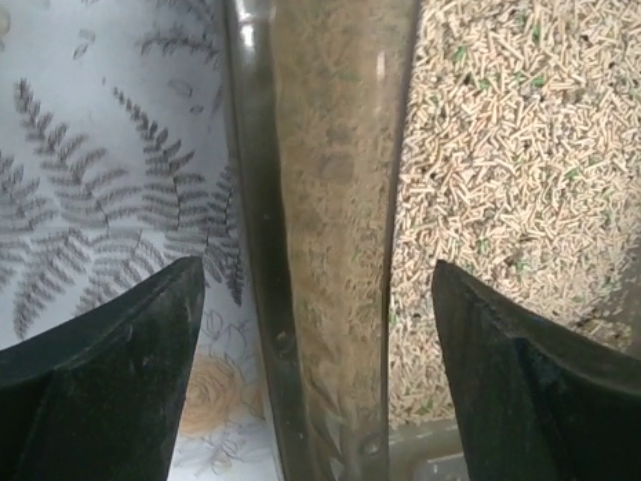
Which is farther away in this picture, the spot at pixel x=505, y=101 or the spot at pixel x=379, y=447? spot at pixel x=505, y=101
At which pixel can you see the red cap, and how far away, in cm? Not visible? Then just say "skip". skip
